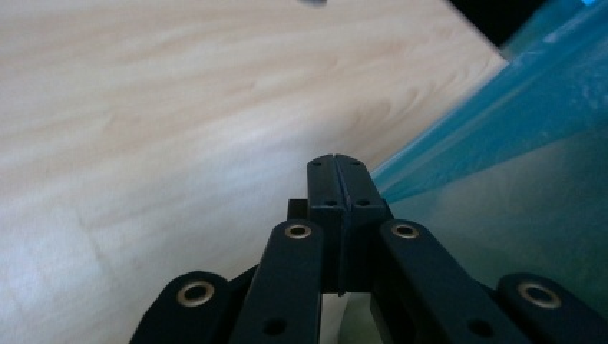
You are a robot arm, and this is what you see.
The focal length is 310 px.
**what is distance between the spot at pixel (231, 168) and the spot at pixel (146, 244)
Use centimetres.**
roughly 6.8 centimetres

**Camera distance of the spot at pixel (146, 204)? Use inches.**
It's roughly 6.9 inches from the lens.

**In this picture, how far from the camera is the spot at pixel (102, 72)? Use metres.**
About 0.208 metres.

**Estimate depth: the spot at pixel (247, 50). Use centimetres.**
Estimated at 26.7 centimetres.

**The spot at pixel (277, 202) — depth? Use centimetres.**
Roughly 20.5 centimetres.

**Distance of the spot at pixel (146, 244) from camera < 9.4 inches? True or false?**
True.

